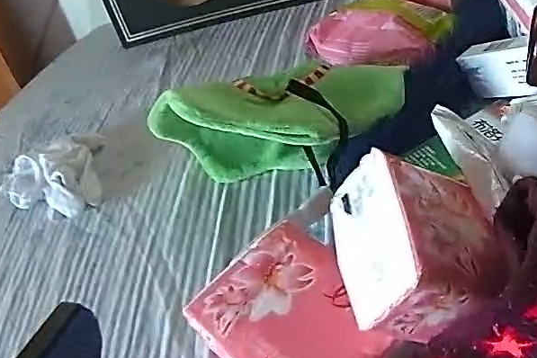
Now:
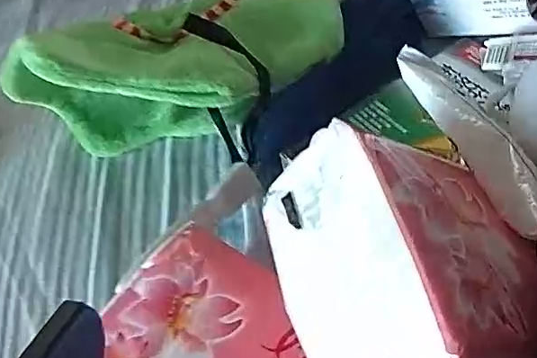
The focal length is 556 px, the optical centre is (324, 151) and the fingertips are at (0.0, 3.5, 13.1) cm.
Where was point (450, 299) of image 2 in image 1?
[422, 244]
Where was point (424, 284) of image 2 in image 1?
[409, 237]
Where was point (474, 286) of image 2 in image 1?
[442, 242]
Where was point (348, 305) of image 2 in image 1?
[370, 254]
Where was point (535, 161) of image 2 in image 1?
[507, 179]
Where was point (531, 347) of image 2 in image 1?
[483, 286]
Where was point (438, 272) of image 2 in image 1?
[419, 232]
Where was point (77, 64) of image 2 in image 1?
[211, 112]
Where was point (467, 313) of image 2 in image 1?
[432, 252]
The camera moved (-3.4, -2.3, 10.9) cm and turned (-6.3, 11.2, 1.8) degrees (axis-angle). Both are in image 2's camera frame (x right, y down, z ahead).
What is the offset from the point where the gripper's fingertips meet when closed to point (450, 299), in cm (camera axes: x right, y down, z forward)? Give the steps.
In image 1: (422, 244)
Lens distortion: small
Corrected for the turn = (422, 244) rotated by (6.3, -11.2, -1.8) degrees = (314, 180)
Disparity in x = 314 − 450 = -136 px
Pixels from centre = 314 − 324 = -10 px
Depth = (focal length × move right − pixels from centre × move ahead) / disparity = (556 × (-3.4) − (-10) × 10.9) / (-136) = (-1890.4 − (-109)) / (-136) = -1781.4 / (-136) = 13.1 cm
Right of the camera ≈ 3.1 cm
Down from the camera ≈ 3.7 cm
Offset = (right, down, depth) − fingertips = (3.1, 3.7, 13.1) − (0.0, 3.5, 13.1) = (3.1, 0.2, 0.0) cm
Between the fingers? maybe
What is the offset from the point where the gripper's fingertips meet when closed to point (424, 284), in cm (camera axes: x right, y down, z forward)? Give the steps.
In image 1: (409, 237)
Lens distortion: small
Corrected for the turn = (409, 237) rotated by (6.3, -11.2, -1.8) degrees = (301, 173)
Disparity in x = 301 − 424 = -123 px
Pixels from centre = 301 − 324 = -23 px
Depth = (focal length × move right − pixels from centre × move ahead) / disparity = (556 × (-3.4) − (-23) × 10.9) / (-123) = (-1890.4 − (-250.7)) / (-123) = -1639.7 / (-123) = 13.3 cm
Right of the camera ≈ 2.5 cm
Down from the camera ≈ 3.3 cm
Offset = (right, down, depth) − fingertips = (2.5, 3.3, 13.3) − (0.0, 3.5, 13.1) = (2.5, -0.2, 0.2) cm
Between the fingers? maybe
